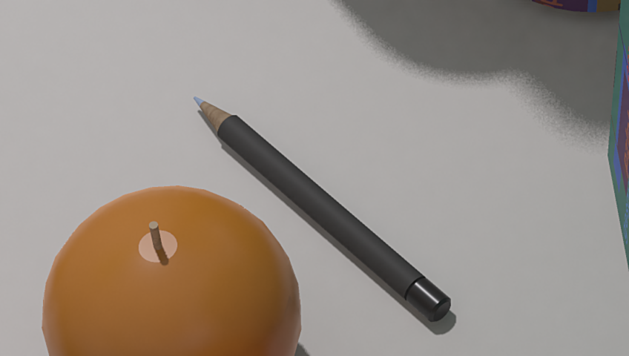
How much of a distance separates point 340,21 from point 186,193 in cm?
14.2

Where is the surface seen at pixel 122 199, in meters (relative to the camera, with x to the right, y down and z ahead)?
(-0.056, 0.006, 0.597)

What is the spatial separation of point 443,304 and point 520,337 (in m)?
0.026

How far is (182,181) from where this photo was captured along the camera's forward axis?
2.223ft

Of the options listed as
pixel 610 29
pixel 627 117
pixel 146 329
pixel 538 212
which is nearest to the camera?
pixel 146 329

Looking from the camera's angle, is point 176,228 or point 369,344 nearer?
point 176,228

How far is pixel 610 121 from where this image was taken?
657 mm

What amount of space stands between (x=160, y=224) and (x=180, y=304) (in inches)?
1.03

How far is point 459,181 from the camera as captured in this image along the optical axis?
67.1 centimetres

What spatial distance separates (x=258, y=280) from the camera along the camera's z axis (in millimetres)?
580

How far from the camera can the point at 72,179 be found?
0.681 metres

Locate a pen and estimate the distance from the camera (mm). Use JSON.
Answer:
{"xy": [328, 213], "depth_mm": 655}

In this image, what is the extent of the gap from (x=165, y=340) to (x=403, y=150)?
0.143 metres

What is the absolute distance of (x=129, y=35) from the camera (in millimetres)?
717

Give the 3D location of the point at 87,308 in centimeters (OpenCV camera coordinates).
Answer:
(-6.3, 3.6, 57.4)

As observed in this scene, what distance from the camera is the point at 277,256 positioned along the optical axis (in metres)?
0.592

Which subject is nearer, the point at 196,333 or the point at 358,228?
the point at 196,333

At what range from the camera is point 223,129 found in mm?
679
